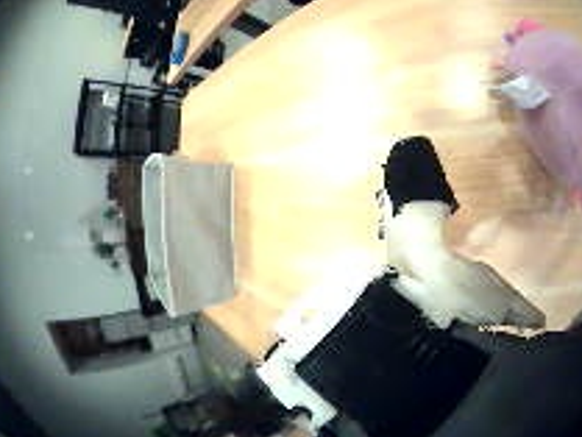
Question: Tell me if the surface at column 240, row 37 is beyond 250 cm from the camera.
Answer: No.

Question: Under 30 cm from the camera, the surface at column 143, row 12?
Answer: No.

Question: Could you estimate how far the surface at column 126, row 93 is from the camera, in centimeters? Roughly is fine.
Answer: Roughly 184 cm.

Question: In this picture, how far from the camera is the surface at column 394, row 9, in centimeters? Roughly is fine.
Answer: Its depth is about 17 cm.

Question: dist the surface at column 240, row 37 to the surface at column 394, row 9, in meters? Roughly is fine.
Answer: I get 2.10 m.

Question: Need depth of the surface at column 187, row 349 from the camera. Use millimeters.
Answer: Depth: 3043 mm.

